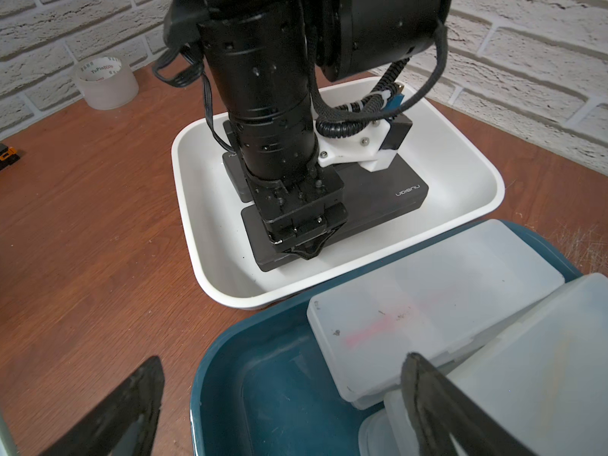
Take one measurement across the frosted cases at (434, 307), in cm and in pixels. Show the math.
Real size ≈ 19.7 cm
Opposite edges: (324, 358), (544, 258)
Apparent size = √((544 − 324)² + (358 − 258)²) = 242 px
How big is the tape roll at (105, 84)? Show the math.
Real size ≈ 9.3 cm
Opposite edges: (81, 92), (132, 72)
Apparent size = √((132 − 81)² + (92 − 72)²) = 55 px
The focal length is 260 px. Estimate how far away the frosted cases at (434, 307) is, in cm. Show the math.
Distance = focal length × real size ÷ apparent size = 260 × 19.7 ÷ 242 = 21.2 cm
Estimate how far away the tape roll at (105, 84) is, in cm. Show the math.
Distance = focal length × real size ÷ apparent size = 260 × 9.3 ÷ 55 = 44.0 cm
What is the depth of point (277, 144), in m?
0.180
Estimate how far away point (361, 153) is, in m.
0.219
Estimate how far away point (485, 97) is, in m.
0.447
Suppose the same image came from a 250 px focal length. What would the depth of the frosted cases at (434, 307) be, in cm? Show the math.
Distance = focal length × real size ÷ apparent size = 250 × 19.7 ÷ 242 = 20.4 cm
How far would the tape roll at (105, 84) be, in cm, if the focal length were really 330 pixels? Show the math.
Distance = focal length × real size ÷ apparent size = 330 × 9.3 ÷ 55 = 55.8 cm
